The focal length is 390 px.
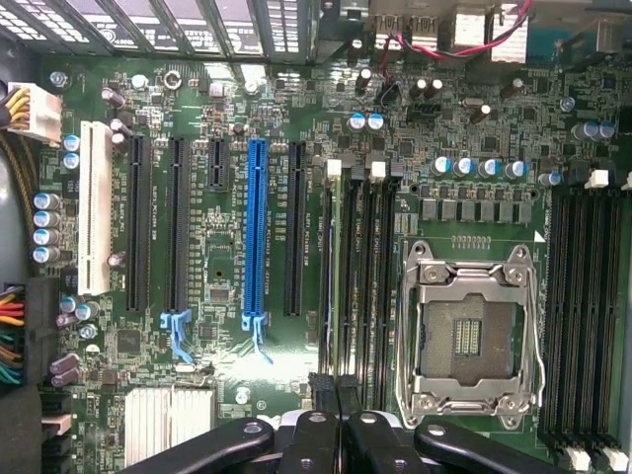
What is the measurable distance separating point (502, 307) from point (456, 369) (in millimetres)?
42

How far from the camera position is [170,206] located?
0.203m

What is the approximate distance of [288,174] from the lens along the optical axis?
204 millimetres

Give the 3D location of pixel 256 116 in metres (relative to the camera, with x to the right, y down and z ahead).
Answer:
(-0.031, -0.067, 0.207)

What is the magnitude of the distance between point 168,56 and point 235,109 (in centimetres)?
4.3

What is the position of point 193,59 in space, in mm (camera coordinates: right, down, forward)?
(-64, -96, 204)

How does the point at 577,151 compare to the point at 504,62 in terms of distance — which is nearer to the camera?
the point at 504,62

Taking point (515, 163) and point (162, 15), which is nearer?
point (162, 15)

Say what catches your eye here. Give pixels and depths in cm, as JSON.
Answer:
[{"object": "motherboard", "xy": [221, 286], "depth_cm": 20.9}]

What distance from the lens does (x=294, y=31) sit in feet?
0.564

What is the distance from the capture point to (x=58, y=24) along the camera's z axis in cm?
17.3

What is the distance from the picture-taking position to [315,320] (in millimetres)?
212

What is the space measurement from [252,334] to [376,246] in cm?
8.2

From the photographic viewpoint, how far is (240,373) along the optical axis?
211 millimetres

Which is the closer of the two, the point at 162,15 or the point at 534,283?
the point at 162,15

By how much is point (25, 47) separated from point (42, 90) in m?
0.029

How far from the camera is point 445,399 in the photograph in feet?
0.692

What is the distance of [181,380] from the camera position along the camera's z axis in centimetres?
21.0
